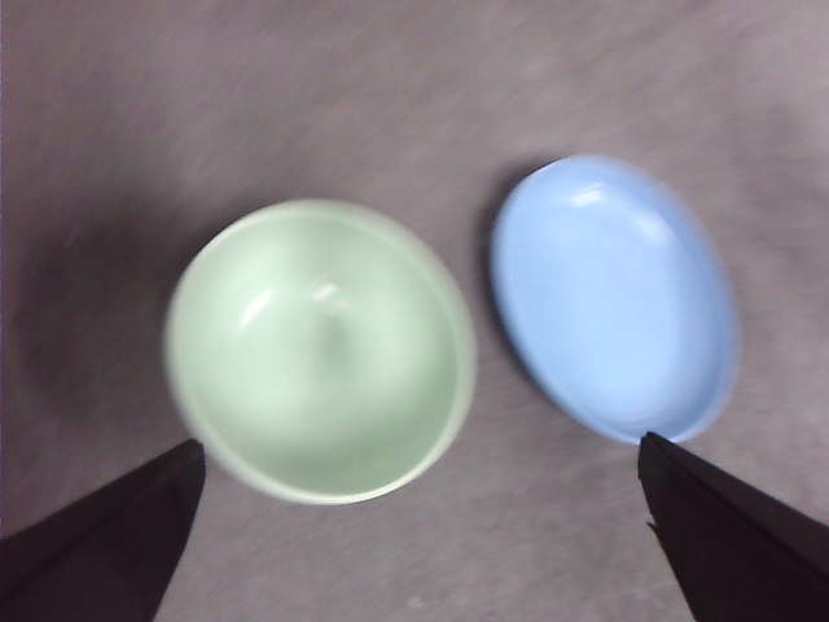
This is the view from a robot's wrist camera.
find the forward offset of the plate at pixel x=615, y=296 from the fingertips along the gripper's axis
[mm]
About 290 millimeters.

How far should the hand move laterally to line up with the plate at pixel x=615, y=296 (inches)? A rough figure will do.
Right by 5 inches.

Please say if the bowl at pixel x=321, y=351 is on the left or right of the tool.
Left.

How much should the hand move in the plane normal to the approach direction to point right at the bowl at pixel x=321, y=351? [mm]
Left by 57 millimeters, then down by 61 millimeters.

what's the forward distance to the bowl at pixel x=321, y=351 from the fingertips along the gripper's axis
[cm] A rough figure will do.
About 19 centimeters.

